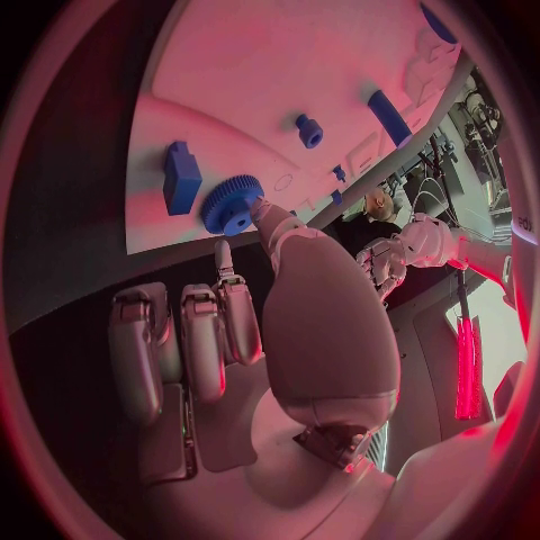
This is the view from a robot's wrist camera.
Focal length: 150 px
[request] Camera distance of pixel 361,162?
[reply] Its depth is about 19.2 cm.
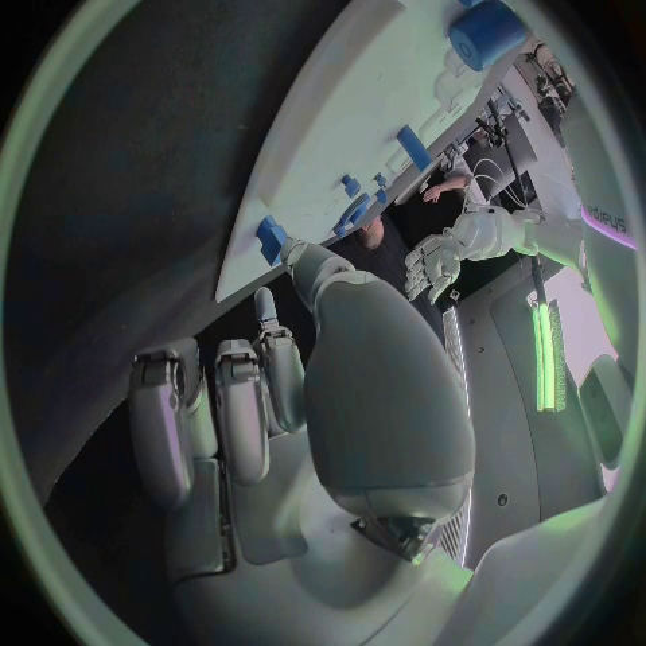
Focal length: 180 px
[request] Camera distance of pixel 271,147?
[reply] Its depth is about 7.1 cm.
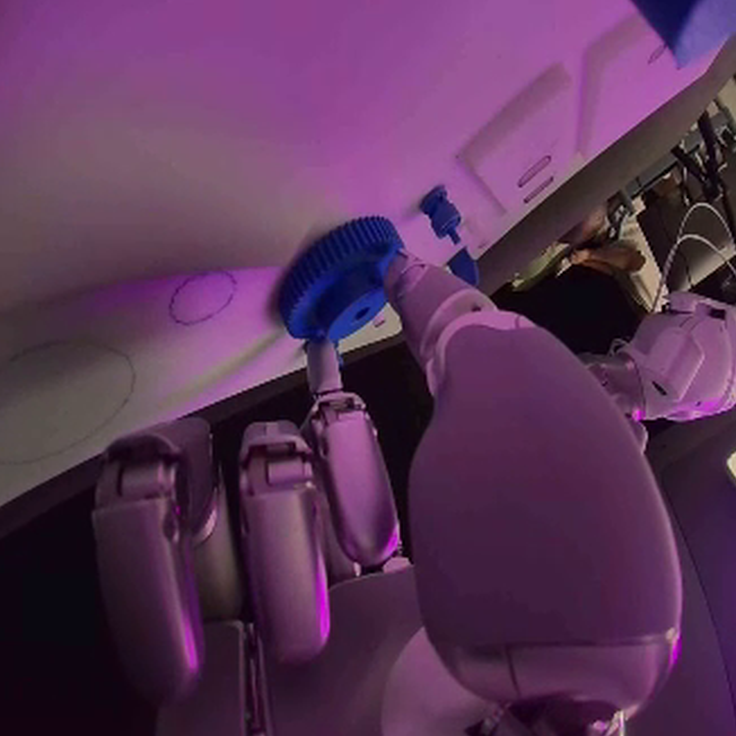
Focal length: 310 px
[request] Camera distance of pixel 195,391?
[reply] Its depth is about 14.3 cm.
